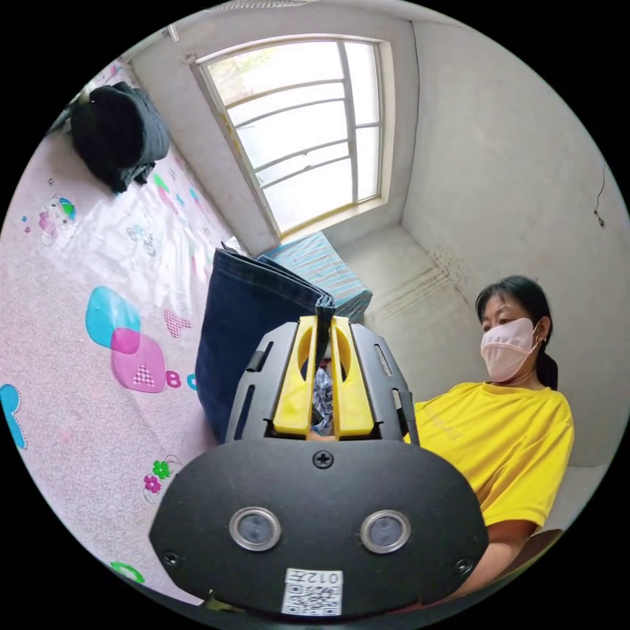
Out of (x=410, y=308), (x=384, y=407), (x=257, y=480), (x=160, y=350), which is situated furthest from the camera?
(x=410, y=308)

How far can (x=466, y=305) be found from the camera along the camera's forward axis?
2411mm

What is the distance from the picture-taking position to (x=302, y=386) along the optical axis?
0.08 m

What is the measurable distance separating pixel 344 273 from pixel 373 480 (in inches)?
82.25

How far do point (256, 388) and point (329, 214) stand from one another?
2.99 m

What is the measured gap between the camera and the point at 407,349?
2.34m

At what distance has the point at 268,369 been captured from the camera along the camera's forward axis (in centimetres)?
8.1

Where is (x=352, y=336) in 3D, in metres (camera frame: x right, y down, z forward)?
(0.020, 0.009, 0.103)

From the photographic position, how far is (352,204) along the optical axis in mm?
2539

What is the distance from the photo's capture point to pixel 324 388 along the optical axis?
1.14 meters

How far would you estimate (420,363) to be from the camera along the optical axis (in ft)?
7.35

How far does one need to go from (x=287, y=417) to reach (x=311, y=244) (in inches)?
95.37

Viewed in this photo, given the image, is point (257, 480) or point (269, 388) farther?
point (269, 388)

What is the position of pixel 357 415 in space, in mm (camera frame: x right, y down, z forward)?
(16, 37, 65)

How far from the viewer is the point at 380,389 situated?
74 mm

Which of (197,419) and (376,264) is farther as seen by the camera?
(376,264)

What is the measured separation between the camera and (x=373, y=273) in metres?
2.79

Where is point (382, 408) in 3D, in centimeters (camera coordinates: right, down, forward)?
(2.7, 3.5, 6.7)

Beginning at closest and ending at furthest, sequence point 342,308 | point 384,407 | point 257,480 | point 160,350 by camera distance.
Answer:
point 257,480 < point 384,407 < point 160,350 < point 342,308

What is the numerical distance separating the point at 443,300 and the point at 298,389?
10.340ft

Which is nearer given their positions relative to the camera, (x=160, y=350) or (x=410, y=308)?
(x=160, y=350)

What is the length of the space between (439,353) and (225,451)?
2.84 m

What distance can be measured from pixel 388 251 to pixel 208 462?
132.12 inches
